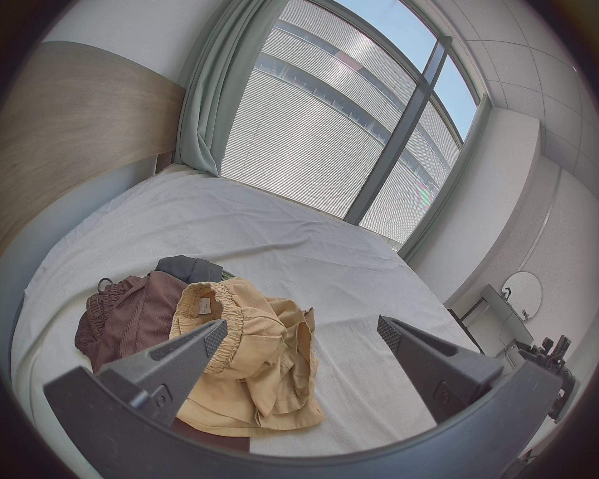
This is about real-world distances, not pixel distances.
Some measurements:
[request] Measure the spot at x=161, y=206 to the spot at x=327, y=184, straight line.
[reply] It's about 122.8 cm.
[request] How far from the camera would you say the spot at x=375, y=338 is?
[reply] Looks like 43.2 cm.
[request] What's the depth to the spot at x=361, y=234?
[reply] That's 135.9 cm.
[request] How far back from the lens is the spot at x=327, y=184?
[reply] I'd estimate 137.1 cm.
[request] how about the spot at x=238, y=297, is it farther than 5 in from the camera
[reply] Yes.
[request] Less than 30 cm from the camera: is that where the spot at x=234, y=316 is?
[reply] Yes.
